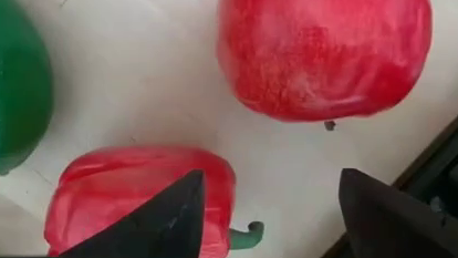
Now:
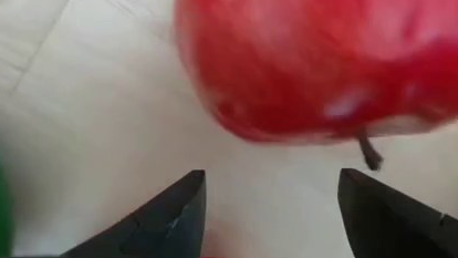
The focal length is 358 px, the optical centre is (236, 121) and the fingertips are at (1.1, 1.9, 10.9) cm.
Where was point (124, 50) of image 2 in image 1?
out of view
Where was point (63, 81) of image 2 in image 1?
[100, 3]
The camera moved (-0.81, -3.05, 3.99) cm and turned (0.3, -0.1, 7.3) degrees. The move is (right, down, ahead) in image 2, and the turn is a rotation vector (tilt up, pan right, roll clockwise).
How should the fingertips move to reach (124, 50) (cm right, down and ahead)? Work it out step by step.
Same point in image 1: out of view, so can't triangulate
Estimated depth: about 12.2 cm
Right of the camera = (x - centre x) * depth / focal length = (124 - 236) * 12.2 / 358 = -3.8 cm
Down from the camera = (y - centre y) * depth / focal length = (50 - 121) * 12.2 / 358 = -2.4 cm
Offset = (right, down, depth) - fingertips = (-3.8, -2.4, 12.2) - (1.1, 1.9, 10.9) = (-4.9, -4.3, 1.3) cm
Would the fingertips close on that exact spot? no
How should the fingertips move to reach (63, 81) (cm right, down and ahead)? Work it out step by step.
Same point in image 1: (100, 3)
Lens distortion: small
Corrected for the turn = (100, 3) rotated by (-0.3, 0.1, -7.3) degrees = (87, 23)
Parallax in y = 23 - 81 = -58 px
Pixels from centre = 23 - 121 = -98 px
Depth = (focal length * move down - pixels from centre * move ahead) / parallax = (358 * (-3.05) - (-98) * 3.99) / (-58) = (-1091.9 - (-391.02)) / (-58) = -700.88 / (-58) = 12.1 cm
Right of the camera = (x - centre x) * depth / focal length = (63 - 236) * 12.1 / 358 = -5.8 cm
Down from the camera = (y - centre y) * depth / focal length = (81 - 121) * 12.1 / 358 = -1.4 cm
Offset = (right, down, depth) - fingertips = (-5.8, -1.4, 12.1) - (1.1, 1.9, 10.9) = (-6.9, -3.3, 1.2) cm
Would the fingertips close on that exact spot? no
